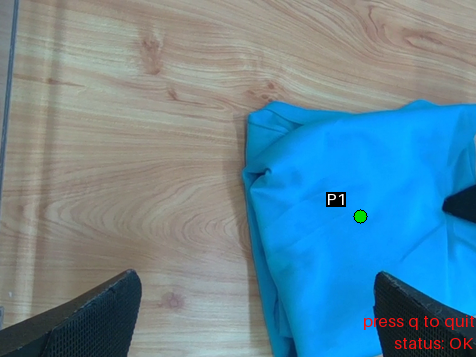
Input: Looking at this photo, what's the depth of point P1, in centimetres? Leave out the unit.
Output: 31.6
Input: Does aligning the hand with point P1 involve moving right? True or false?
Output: true
